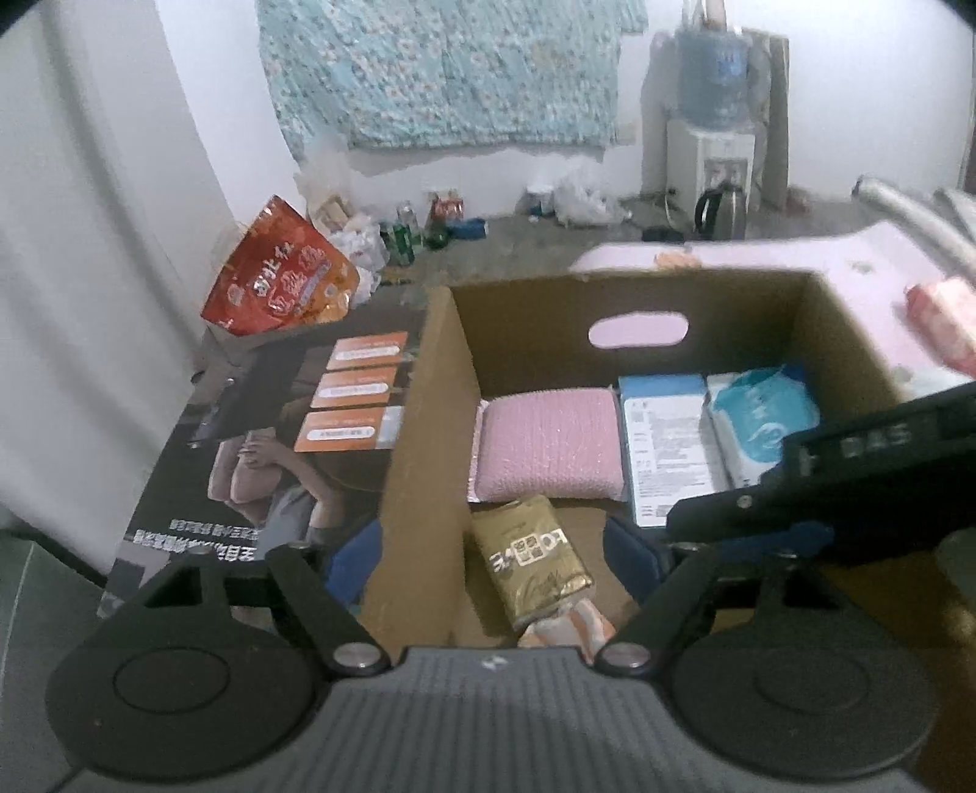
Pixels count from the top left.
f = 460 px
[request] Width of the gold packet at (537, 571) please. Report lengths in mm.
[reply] Around 49mm across.
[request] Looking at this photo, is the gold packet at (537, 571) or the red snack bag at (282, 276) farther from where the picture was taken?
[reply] Looks like the red snack bag.
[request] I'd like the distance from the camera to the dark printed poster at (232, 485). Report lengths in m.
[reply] Its depth is about 0.437m.
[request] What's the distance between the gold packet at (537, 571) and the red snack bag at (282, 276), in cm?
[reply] It's about 120.4cm.
